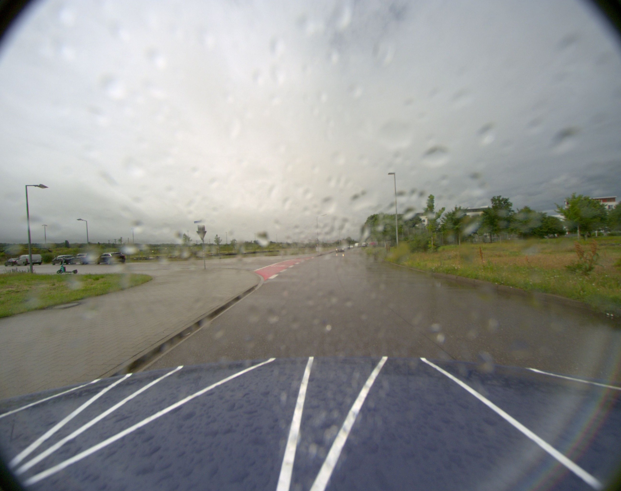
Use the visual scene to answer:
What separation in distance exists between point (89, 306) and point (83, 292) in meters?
3.37

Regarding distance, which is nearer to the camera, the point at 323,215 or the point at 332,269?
the point at 332,269

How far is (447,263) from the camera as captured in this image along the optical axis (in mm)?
13229

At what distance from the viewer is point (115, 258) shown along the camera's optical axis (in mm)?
29359

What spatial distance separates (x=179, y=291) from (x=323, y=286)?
18.5ft

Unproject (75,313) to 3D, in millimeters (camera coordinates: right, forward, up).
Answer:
(-6091, 5612, -1675)

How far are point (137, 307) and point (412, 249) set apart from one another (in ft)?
69.4

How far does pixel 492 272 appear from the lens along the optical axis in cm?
873

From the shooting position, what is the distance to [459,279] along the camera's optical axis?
9172 mm

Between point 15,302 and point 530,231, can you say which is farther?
point 530,231

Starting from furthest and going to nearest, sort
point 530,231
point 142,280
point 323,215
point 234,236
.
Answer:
point 234,236 > point 530,231 > point 323,215 > point 142,280

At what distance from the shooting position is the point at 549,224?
64.4 m

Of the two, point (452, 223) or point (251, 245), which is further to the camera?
point (251, 245)

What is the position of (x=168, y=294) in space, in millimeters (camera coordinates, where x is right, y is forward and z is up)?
(-5134, 7799, -1656)

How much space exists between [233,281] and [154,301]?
4.22m

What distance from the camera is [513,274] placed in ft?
27.0

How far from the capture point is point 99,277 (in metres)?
13.7

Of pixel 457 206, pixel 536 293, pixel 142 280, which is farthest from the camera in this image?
pixel 457 206

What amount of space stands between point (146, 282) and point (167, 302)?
16.7 feet

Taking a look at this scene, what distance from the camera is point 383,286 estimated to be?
8.99m

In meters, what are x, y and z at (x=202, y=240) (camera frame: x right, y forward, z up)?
(-8.46, 16.90, 0.56)

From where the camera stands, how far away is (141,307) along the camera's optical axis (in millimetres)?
6054

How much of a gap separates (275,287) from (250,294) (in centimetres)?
144
